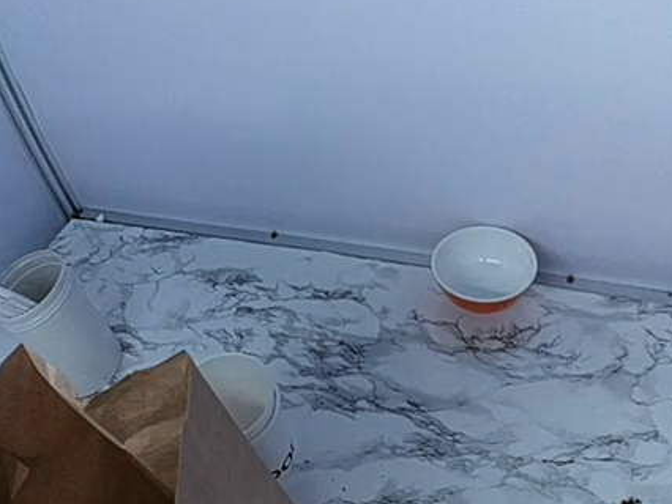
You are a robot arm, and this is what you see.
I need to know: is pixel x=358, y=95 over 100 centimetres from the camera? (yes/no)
No
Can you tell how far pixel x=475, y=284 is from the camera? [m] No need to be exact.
0.61 metres
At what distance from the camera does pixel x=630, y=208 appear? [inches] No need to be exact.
21 inches
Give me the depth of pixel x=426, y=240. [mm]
685 millimetres
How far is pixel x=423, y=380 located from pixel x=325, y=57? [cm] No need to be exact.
36 centimetres
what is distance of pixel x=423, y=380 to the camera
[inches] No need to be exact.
22 inches
